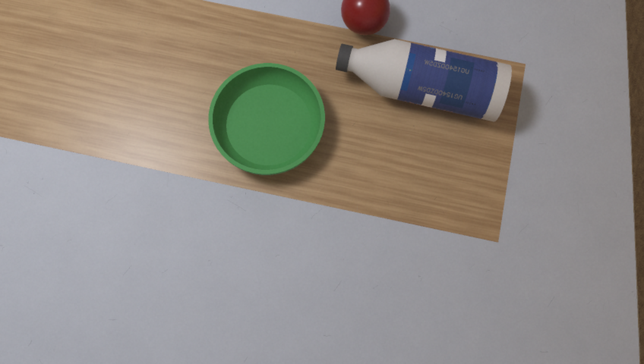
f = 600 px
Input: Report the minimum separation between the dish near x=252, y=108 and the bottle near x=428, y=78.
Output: approximately 3.1 cm
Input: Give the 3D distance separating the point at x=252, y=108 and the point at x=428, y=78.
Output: approximately 20.1 cm
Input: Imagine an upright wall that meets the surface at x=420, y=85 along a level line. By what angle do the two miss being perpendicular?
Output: approximately 43°
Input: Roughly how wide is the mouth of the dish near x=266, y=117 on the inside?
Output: approximately 11.9 cm
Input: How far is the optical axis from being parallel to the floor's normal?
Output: approximately 12°
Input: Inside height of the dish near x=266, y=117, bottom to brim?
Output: approximately 2.5 cm
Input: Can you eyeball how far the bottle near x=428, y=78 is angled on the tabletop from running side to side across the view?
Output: approximately 14°
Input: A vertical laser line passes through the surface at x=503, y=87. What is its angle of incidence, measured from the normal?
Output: approximately 12°
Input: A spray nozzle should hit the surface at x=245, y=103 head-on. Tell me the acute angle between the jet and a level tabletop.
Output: approximately 90°
